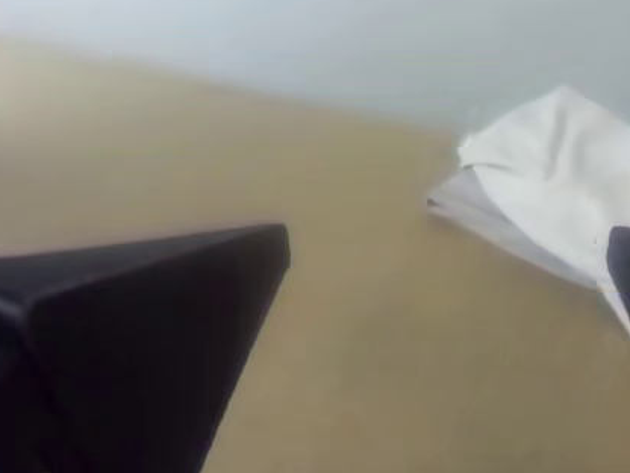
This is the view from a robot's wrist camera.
1. Estimate the camera's range to the cloth located at column 617, row 175. (Unit: m)
0.339 meters
2. depth of the spot at pixel column 305, row 167
(Unit: m)
0.479 meters
3. From where this photo was taken, how far away is the spot at pixel column 367, row 123 (m)?
0.572 meters
4. What's the range from the camera to the spot at pixel column 562, row 68 (m)?
0.636 meters
5. Give me the depth of the spot at pixel column 268, row 263. (Unit: m)
0.109 meters
6. The spot at pixel column 168, row 9: less than 0.39 meters from camera? Yes or no?
no
7. What's the spatial distance between the cloth located at column 617, row 175 and the spot at pixel column 305, row 167 (m)?
0.272 meters
